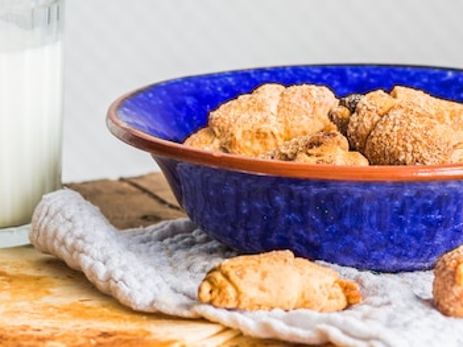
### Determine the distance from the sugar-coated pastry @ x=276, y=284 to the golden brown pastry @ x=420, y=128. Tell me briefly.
Just about 8.2 cm.

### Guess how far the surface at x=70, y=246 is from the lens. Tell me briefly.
Estimated at 61.0 cm.

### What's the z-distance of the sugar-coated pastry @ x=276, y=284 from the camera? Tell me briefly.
Maybe 55.0 cm.

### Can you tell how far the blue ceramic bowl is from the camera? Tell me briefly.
Estimated at 56.5 cm.

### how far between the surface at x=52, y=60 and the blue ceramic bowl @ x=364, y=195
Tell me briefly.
Close to 16.2 cm.

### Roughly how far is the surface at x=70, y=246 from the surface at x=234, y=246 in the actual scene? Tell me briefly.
Estimated: 5.9 cm.

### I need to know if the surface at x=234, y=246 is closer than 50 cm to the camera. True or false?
False

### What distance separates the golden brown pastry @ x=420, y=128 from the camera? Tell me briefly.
59.2 cm, roughly.

